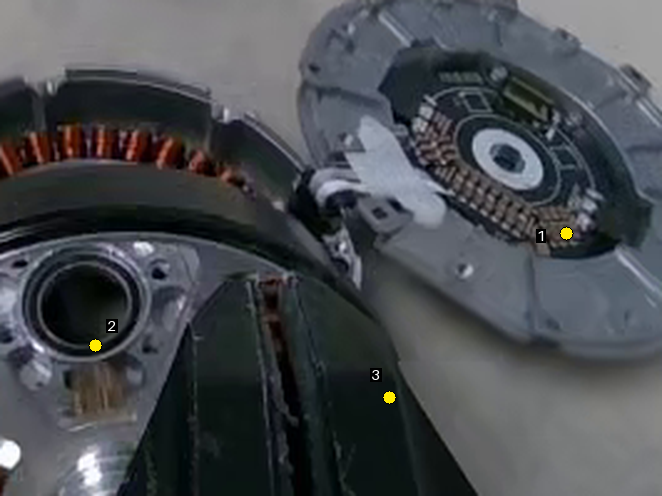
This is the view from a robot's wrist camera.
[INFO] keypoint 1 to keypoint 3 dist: 0.116m
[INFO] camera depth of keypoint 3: 0.078m
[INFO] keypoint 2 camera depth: 0.109m
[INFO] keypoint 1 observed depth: 0.187m
